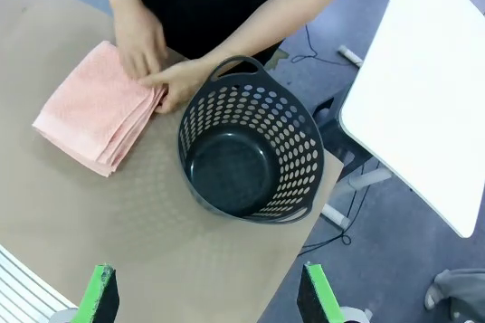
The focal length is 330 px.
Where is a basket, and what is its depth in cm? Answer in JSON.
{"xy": [251, 141], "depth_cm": 71.3}
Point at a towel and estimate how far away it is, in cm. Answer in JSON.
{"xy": [93, 118], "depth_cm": 63.8}
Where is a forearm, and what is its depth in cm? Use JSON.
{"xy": [299, 3], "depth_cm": 53.1}
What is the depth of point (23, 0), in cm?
73.5
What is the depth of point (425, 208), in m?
1.736
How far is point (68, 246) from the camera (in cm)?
64.3
